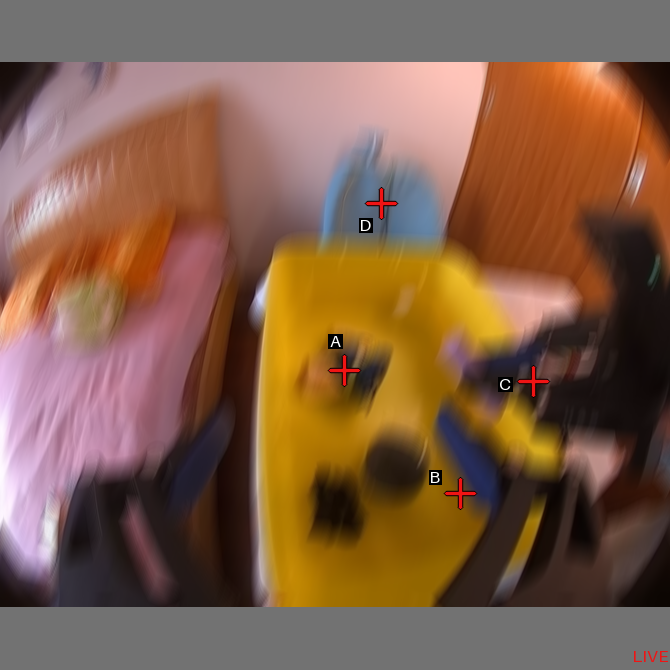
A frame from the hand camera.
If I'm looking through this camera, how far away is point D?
719 mm
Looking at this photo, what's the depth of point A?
264 mm
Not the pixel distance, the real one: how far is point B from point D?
775 mm
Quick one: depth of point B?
222 mm
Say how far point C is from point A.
184 mm
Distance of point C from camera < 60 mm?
no
